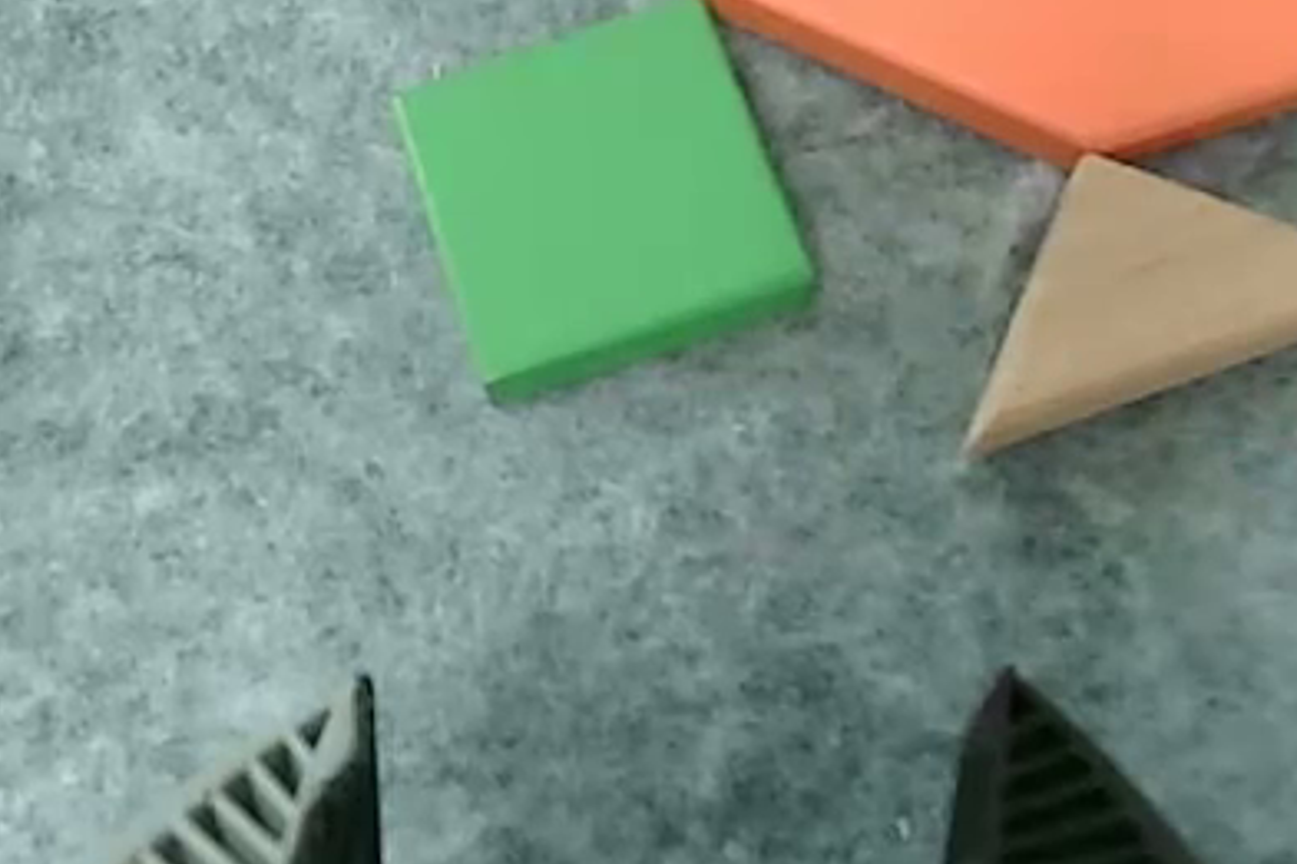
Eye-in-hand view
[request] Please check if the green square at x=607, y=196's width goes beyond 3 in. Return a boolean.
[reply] false
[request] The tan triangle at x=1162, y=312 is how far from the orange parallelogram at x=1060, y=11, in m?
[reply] approximately 0.032 m
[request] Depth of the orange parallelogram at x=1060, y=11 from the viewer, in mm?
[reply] approximately 146 mm
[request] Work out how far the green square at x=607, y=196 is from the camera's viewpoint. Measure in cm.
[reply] approximately 14.3 cm
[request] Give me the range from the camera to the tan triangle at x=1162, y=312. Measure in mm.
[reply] approximately 137 mm
